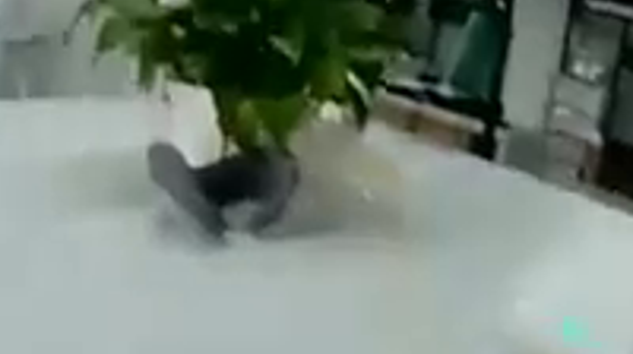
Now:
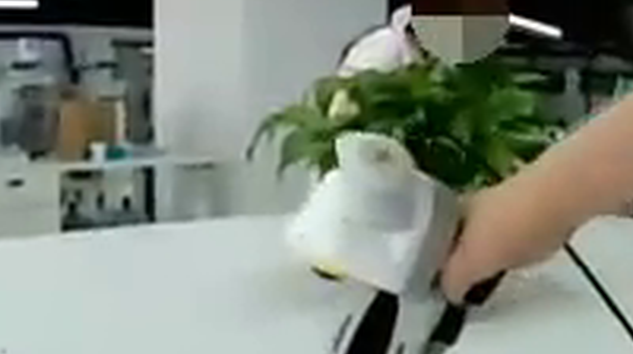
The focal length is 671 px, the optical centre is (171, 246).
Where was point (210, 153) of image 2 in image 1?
[38, 29]
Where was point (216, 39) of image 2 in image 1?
out of view
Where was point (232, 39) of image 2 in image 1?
out of view
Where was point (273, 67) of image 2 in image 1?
out of view
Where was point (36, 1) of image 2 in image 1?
out of view
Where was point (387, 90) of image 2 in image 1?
out of view
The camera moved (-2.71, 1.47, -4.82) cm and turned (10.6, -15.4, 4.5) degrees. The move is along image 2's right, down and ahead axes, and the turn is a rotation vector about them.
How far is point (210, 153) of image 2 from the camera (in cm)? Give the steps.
Match in image 1: (38, 29)
Lens distortion: too large to triangulate
Depth ≈ 343.4 cm
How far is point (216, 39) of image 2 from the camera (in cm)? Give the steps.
Match in image 1: out of view, so can't triangulate
Depth ≈ 329.5 cm
